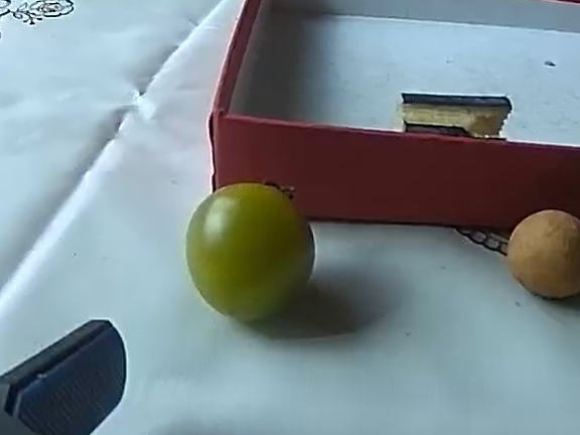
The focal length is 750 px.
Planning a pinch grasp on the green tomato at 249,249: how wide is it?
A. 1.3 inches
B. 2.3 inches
A. 1.3 inches
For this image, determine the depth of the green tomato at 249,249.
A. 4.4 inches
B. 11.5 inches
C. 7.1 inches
C. 7.1 inches
